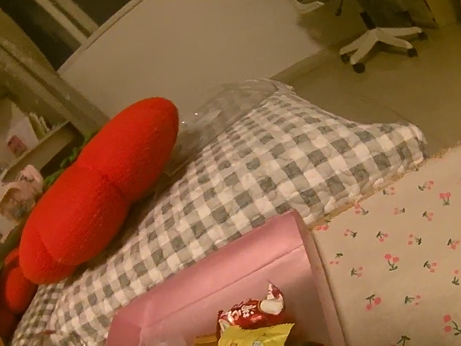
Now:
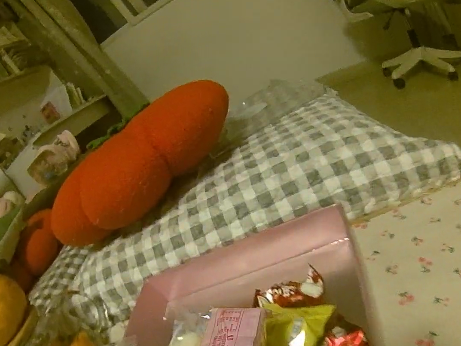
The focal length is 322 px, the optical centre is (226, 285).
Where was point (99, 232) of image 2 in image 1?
[64, 269]
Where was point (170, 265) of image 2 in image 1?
[137, 293]
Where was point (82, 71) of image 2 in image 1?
[42, 100]
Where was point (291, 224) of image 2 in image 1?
[250, 236]
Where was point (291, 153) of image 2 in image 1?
[242, 162]
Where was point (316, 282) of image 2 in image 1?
[276, 297]
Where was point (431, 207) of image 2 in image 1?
[394, 197]
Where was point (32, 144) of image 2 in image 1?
[1, 181]
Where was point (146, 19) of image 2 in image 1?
[99, 39]
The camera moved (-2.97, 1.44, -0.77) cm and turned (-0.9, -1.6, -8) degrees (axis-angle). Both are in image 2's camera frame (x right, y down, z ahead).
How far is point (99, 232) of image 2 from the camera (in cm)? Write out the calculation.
Same point in image 1: (64, 269)
Lens distortion: too large to triangulate
Estimated depth ~ 44.3 cm
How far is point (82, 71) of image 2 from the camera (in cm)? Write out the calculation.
Same point in image 1: (42, 100)
Lens distortion: too large to triangulate
Estimated depth ~ 150.1 cm
